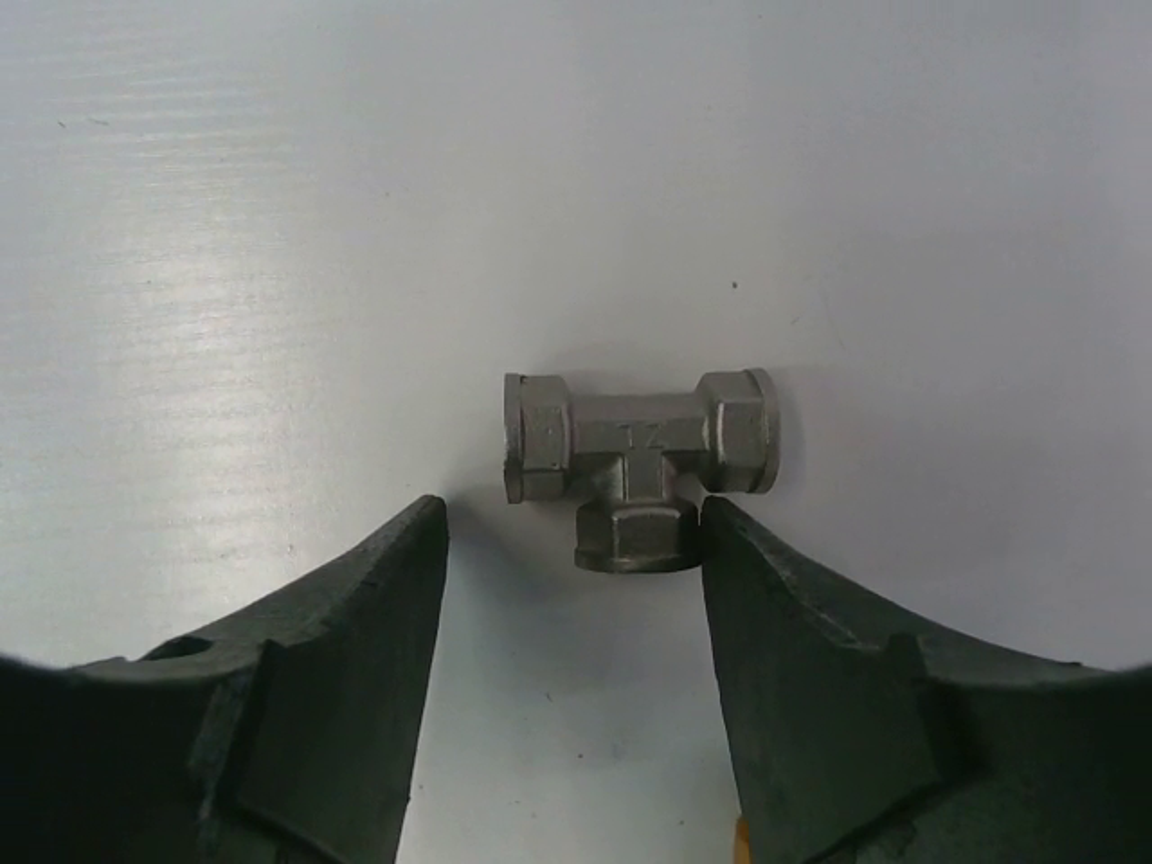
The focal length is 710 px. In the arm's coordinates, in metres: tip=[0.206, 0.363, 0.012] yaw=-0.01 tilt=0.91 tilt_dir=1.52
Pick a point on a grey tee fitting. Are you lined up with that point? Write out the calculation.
Grey tee fitting: pixel (632, 449)
Where the gripper would land if it went straight down: (572, 511)
Offset right in the image ≈ 0.011 m
Offset up in the image ≈ 0.014 m
Image right, in the arm's axes = (cos(yaw), sin(yaw)) = (cos(-0.01), sin(-0.01)) = (1.000, -0.010)
Image up, in the arm's axes = (-sin(yaw), cos(yaw)) = (0.010, 1.000)
Move = offset right × image right + offset up × image up = 0.011 × (1.000, -0.010) + 0.014 × (0.010, 1.000) = (0.011, 0.014) m
Target = tip + move = (0.206, 0.363) + (0.011, 0.014) = (0.217, 0.377) m
Distance to move = √(0.011² + 0.014²) = 0.018 m
Lined up (within 0.02 m)? 0.018 < 0.02, so yes
